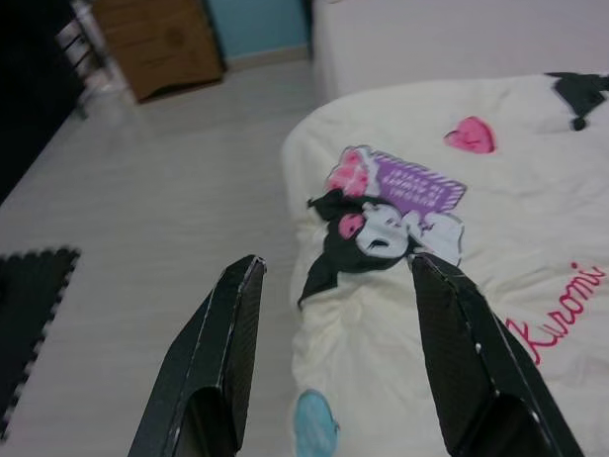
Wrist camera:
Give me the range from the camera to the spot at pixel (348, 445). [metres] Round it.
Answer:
approx. 0.35 m
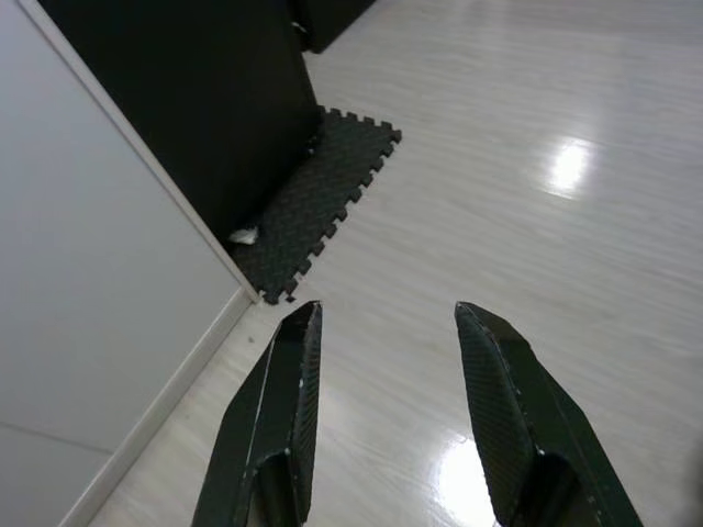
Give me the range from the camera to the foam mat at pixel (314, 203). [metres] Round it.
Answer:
approx. 1.05 m
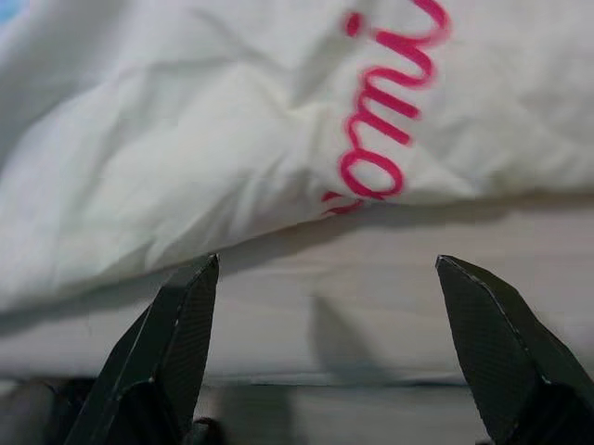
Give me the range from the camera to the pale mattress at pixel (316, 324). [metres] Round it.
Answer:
approx. 0.17 m
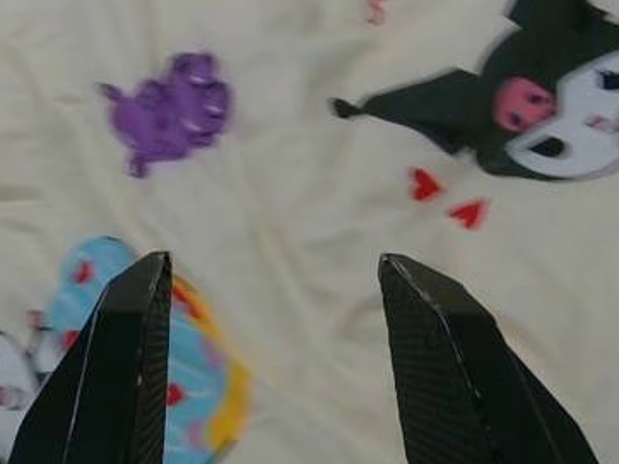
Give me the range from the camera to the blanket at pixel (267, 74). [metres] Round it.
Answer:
approx. 0.51 m
